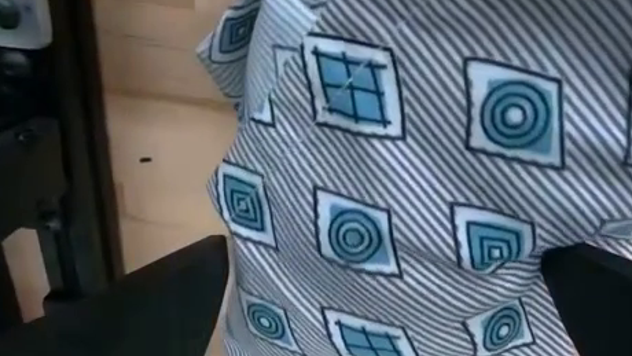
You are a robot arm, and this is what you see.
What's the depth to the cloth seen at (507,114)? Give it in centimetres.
7.4 cm
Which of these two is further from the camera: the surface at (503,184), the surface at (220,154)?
The surface at (220,154)
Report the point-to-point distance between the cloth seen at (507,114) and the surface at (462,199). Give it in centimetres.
1.8 cm
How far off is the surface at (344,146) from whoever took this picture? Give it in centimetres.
8.7 cm
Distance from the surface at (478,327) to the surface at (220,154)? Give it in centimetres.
11.3 cm
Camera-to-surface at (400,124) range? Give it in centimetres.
8.1 cm
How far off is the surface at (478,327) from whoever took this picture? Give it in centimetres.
9.8 cm
